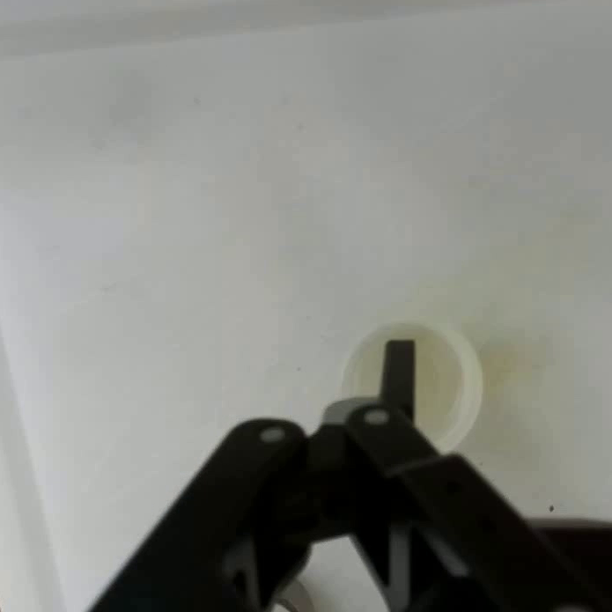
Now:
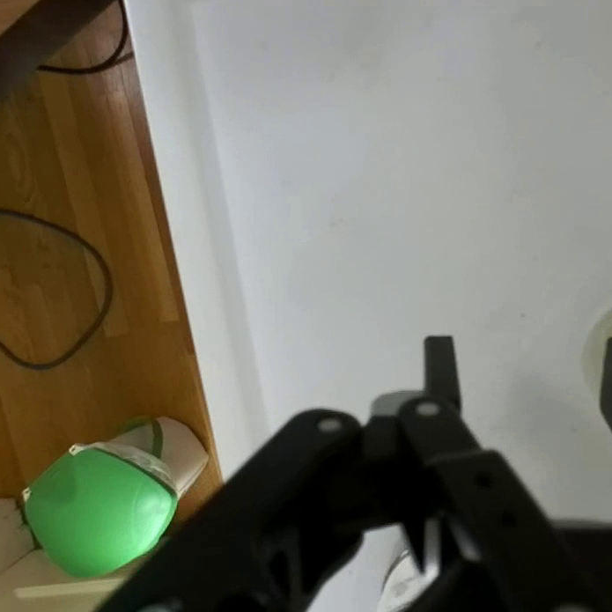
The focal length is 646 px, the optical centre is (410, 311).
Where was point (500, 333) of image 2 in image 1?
[278, 385]
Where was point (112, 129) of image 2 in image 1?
out of view
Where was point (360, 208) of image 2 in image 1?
[133, 271]
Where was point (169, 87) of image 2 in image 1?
out of view
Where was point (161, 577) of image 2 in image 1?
on the gripper
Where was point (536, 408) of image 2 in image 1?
hidden
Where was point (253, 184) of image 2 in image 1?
[14, 249]
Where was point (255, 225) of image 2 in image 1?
[19, 291]
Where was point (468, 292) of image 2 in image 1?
[246, 349]
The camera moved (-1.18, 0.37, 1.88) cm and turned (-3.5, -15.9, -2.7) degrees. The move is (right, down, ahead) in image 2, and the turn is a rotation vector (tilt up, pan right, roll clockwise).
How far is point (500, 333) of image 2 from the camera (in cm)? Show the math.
In image 1: (278, 385)
Lens distortion: small
Corrected for the turn = (278, 385) rotated by (3.5, 15.9, 2.7) degrees = (457, 342)
Disparity in x = 457 - 500 = -43 px
Pixels from centre = 457 - 410 = 47 px
Depth = (focal length · move right - pixels from centre · move ahead) / disparity = (646 · (-1.18) - 47 · 1.88) / (-43) = (-762.28 - 88.36) / (-43) = -850.64 / (-43) = 19.8 cm
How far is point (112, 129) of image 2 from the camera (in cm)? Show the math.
In image 1: out of view, so can't triangulate
Depth ≈ 126.4 cm
